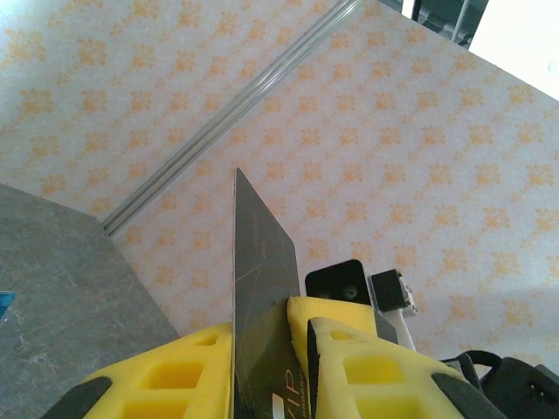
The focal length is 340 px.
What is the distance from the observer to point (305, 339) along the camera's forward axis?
0.114 metres

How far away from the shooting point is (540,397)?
7.50 inches

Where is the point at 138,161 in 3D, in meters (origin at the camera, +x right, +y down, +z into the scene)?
(-0.326, -0.118, 0.815)

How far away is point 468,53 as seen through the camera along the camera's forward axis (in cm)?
81.7

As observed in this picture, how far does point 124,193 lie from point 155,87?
29.0cm

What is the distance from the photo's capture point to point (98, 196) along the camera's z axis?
0.805 meters

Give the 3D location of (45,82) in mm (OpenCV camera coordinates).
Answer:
(-377, -211, 560)

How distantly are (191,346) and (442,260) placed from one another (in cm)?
72.9

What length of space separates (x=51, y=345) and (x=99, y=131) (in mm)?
431

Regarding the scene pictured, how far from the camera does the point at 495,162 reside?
2.409ft

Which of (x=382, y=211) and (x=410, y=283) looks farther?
(x=382, y=211)

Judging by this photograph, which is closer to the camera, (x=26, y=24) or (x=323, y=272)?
(x=323, y=272)

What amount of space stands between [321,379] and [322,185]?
2.474ft

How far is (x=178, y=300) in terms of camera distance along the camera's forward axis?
0.800 metres

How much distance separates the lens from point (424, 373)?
0.207 feet

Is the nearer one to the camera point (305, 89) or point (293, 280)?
point (293, 280)

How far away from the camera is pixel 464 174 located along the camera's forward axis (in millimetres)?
743
